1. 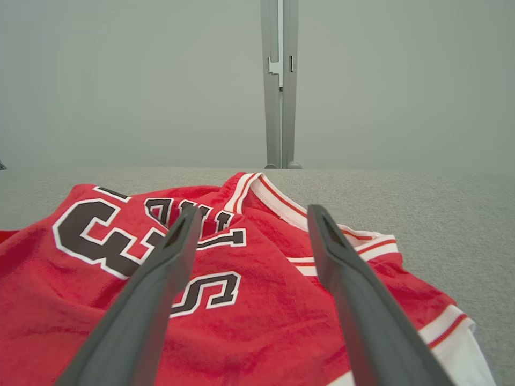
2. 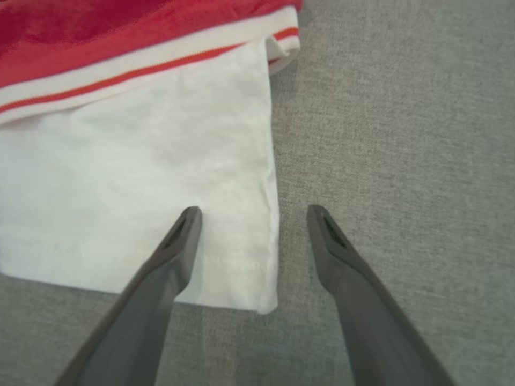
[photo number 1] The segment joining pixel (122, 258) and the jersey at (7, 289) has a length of 7.4cm.
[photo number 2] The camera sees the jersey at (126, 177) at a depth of 10.9cm.
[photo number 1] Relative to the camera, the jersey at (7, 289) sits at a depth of 15.8cm.
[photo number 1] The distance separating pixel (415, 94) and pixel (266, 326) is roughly 63.4cm.
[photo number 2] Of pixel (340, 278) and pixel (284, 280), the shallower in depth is pixel (340, 278).
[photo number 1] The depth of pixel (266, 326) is 16.7cm.
